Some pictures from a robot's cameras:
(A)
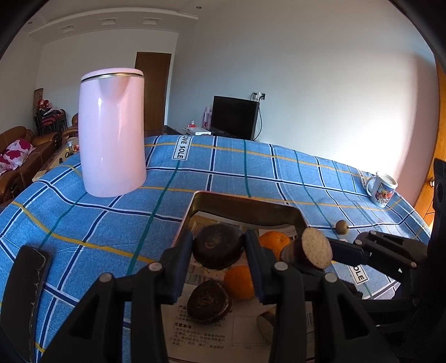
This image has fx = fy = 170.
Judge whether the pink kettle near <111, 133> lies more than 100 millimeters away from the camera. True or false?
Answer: True.
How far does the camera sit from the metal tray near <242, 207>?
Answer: About 232 millimeters.
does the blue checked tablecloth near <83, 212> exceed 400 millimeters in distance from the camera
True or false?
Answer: False.
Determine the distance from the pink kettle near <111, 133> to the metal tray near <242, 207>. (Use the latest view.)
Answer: About 228 millimeters.
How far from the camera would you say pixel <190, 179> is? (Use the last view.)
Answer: About 345 millimeters.
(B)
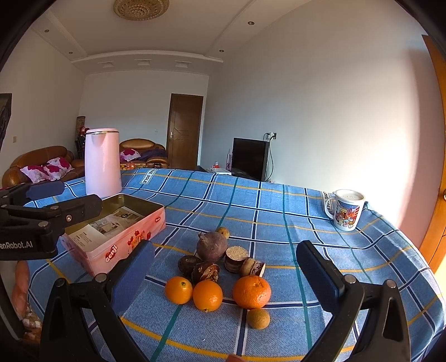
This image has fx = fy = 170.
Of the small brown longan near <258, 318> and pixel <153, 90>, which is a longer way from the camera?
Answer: Pixel <153, 90>.
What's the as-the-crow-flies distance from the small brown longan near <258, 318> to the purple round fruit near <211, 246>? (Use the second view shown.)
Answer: About 125 millimeters.
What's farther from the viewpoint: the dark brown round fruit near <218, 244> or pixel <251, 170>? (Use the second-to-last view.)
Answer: Pixel <251, 170>.
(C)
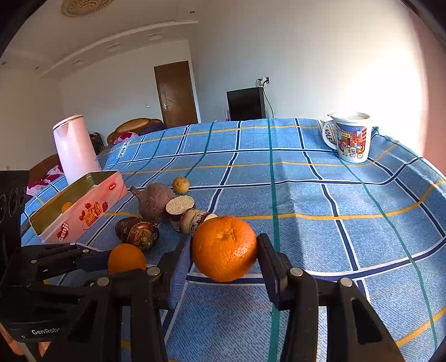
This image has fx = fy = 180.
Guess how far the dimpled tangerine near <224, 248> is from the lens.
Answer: About 97 millimeters.
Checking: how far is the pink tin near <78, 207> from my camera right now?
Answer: About 197 millimeters.
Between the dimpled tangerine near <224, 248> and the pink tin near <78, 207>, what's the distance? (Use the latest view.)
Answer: About 241 millimeters.
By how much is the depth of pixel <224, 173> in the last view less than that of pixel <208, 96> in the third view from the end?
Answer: 2018 millimeters.
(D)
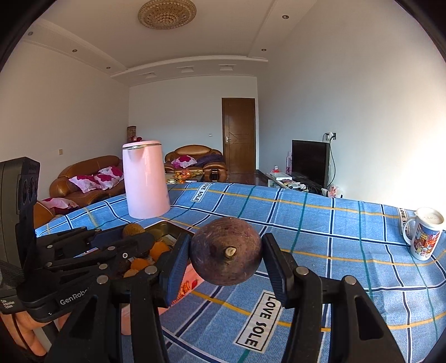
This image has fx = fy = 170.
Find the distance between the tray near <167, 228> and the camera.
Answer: About 343 millimeters.
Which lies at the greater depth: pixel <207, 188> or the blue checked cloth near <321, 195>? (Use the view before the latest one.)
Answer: Pixel <207, 188>.
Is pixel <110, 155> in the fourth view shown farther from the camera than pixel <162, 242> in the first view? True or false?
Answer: True.
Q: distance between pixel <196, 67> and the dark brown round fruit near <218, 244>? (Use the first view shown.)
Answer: About 3261 millimeters.
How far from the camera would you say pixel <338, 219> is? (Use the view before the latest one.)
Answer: About 165 millimeters.
